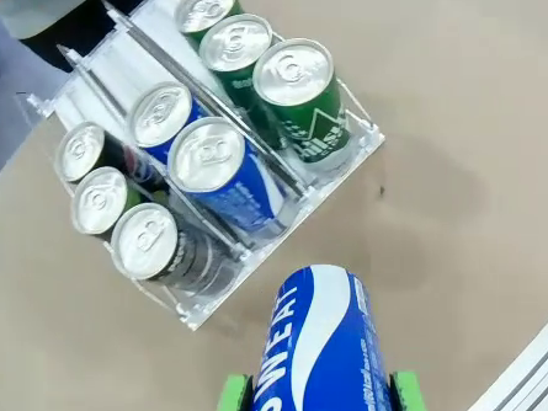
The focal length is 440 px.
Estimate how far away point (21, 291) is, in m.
0.444
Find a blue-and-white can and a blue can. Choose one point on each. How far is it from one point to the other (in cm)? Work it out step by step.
Blue-and-white can: at (216, 167), depth ≈ 26.6 cm
Blue can: at (166, 106), depth ≈ 28.1 cm
Offset across the image ≈ 6.4 cm
Depth offset = 28.1 - 26.6 = 1.5 cm
Distance = √(offset across the image² + depth offset²) = √(6.4² + 1.5²) = 6.6 cm
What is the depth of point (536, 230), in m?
0.361
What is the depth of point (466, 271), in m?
0.367
